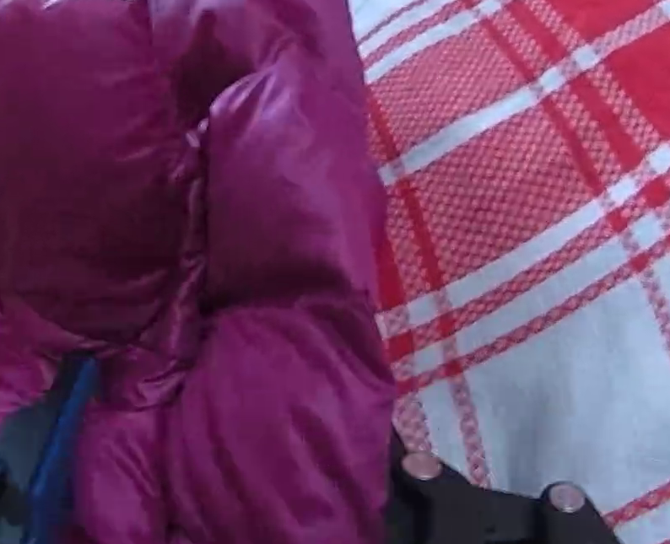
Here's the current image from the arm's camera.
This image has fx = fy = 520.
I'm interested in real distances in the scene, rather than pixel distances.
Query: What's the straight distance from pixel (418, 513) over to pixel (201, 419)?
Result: approx. 0.04 m
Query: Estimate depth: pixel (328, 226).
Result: approx. 0.09 m
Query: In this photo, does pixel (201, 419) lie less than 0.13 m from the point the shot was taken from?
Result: yes
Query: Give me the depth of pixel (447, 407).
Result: approx. 0.11 m
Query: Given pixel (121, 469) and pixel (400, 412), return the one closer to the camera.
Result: pixel (121, 469)
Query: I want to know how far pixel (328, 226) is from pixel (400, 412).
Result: approx. 0.05 m
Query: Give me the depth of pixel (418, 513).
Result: approx. 0.08 m
